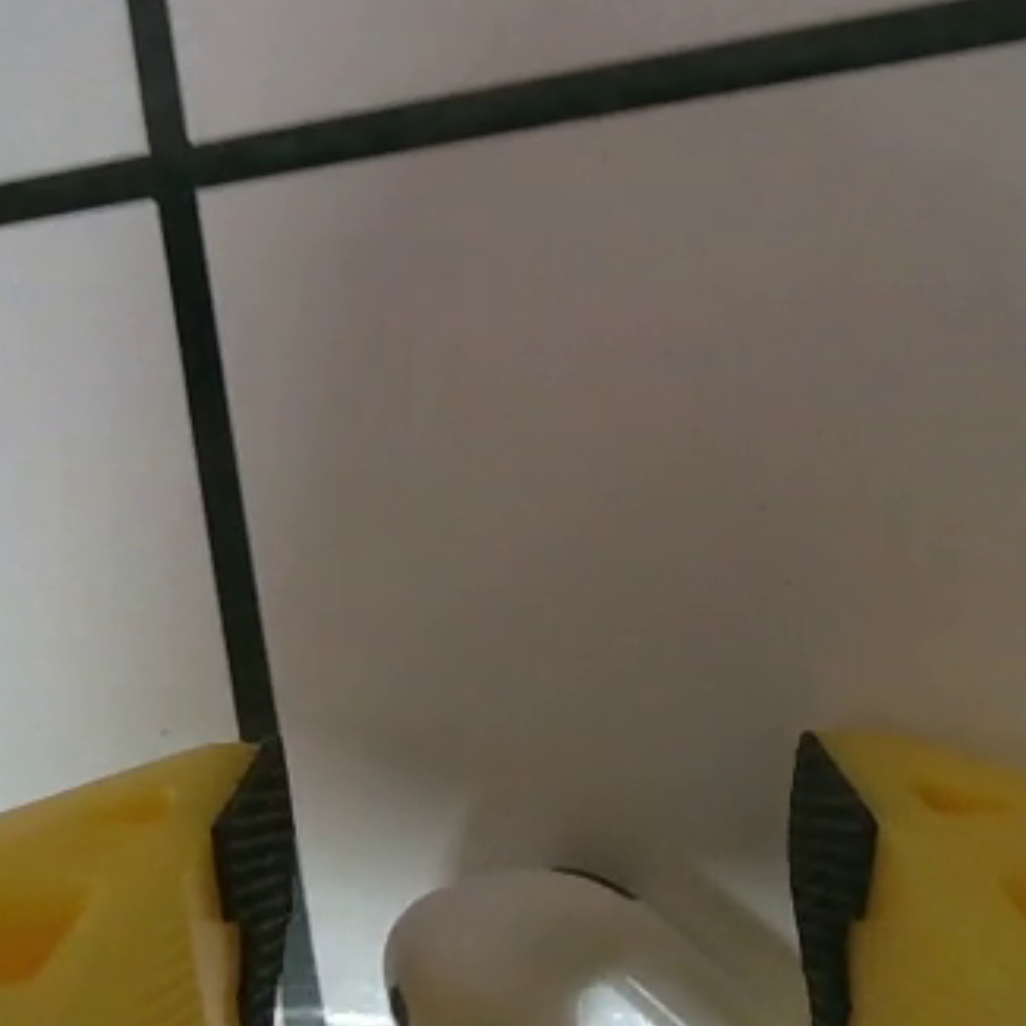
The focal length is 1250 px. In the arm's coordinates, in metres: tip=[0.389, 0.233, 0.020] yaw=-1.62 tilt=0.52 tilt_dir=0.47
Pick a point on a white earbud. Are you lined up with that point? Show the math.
White earbud: at (520, 964)
Where the gripper would land: (565, 769)
Gap right in the picture: about -0.001 m
Gap up in the picture: about -0.011 m
Picture right, in the arm's axes = (cos(yaw), sin(yaw)) = (cos(-1.62), sin(-1.62)) = (-0.049, -0.999)
Picture up, in the arm's axes = (-sin(yaw), cos(yaw)) = (0.999, -0.049)
Move = gap right * picture right + gap up * picture up = -0.001 * (-0.049, -0.999) + (-0.011) * (0.999, -0.049) = (-0.011, 0.002) m
Goal = tip + move = (0.389, 0.233) + (-0.011, 0.002) = (0.378, 0.235) m
Distance to move = sqrt((-0.011)^2 + 0.002^2) = 0.011 m
Lined up (within 0.02 m)? 0.011 < 0.02, so yes
